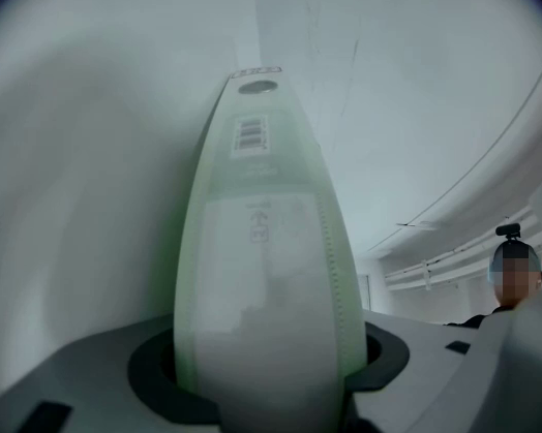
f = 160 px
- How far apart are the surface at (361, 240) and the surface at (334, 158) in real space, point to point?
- That's roughly 114.7 cm.
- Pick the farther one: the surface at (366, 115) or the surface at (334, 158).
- The surface at (334, 158) is further away.
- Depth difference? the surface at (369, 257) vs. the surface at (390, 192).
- 106.9 cm.
